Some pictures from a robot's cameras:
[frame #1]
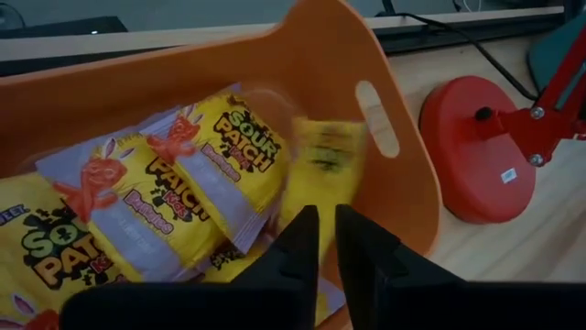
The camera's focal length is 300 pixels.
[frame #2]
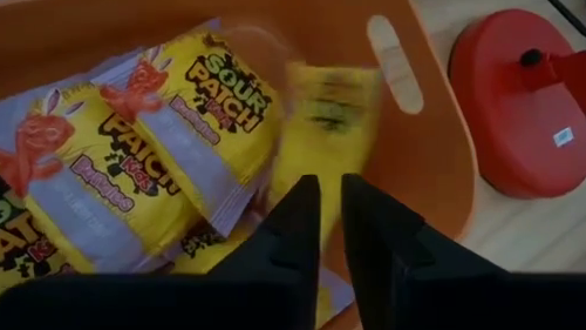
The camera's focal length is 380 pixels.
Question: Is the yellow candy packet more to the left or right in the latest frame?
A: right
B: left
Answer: B

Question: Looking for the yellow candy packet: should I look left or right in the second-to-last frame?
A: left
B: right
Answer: A

